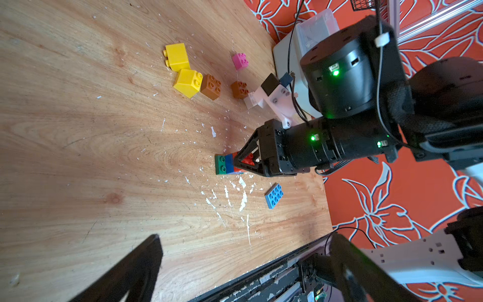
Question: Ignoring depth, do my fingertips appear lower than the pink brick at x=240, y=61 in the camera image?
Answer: yes

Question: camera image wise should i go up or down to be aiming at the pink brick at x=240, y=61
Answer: up

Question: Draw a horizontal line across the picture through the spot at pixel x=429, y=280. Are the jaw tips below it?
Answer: no

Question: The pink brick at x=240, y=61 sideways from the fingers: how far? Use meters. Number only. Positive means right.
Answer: -0.007

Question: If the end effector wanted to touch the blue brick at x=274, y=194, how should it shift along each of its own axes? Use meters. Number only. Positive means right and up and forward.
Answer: (+0.074, -0.192, +0.251)

